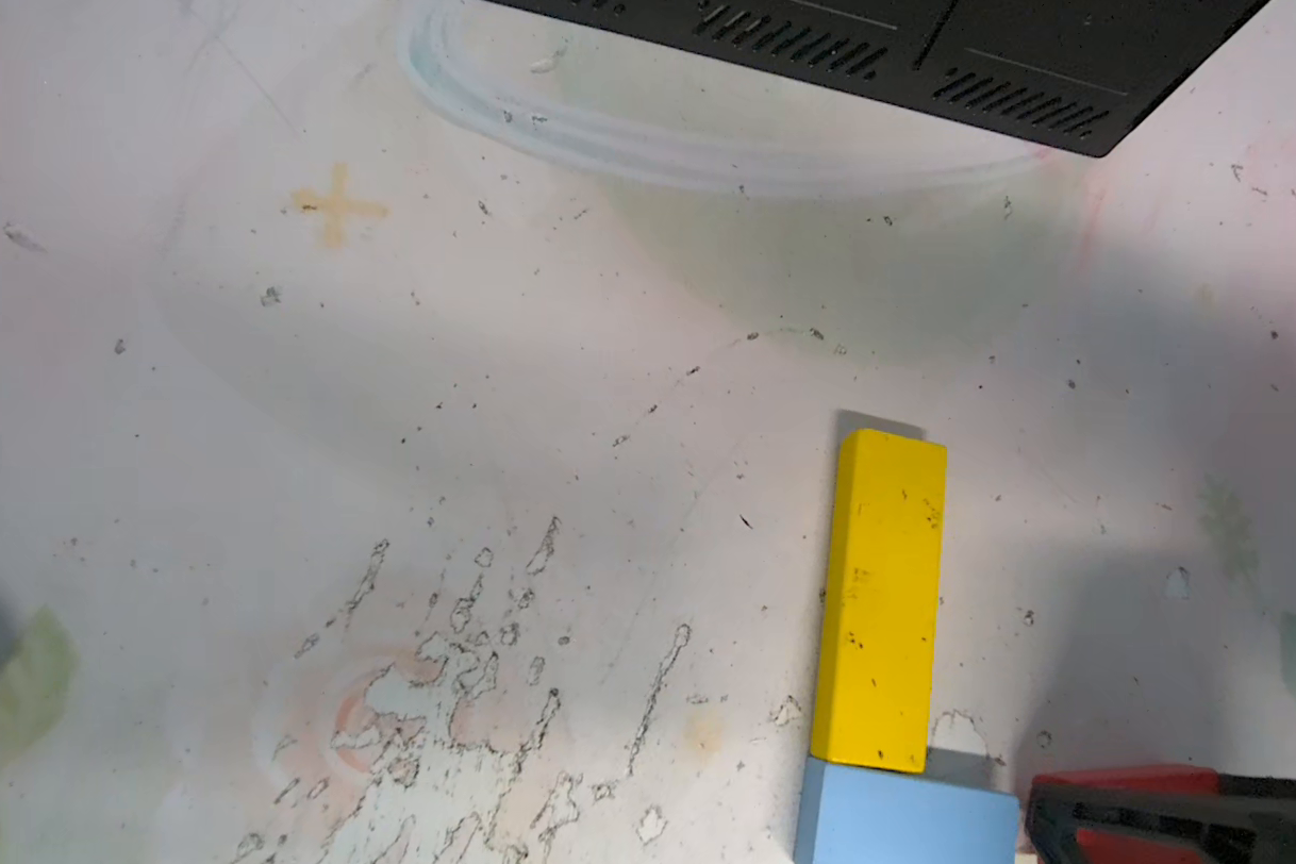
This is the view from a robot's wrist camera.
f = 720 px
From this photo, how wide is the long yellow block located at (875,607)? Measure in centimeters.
About 3.3 cm.

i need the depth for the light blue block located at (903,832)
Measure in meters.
About 0.194 m.

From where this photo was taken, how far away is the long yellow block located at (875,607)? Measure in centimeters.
About 20.3 cm.

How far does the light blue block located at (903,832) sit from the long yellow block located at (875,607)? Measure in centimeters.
About 5.7 cm.

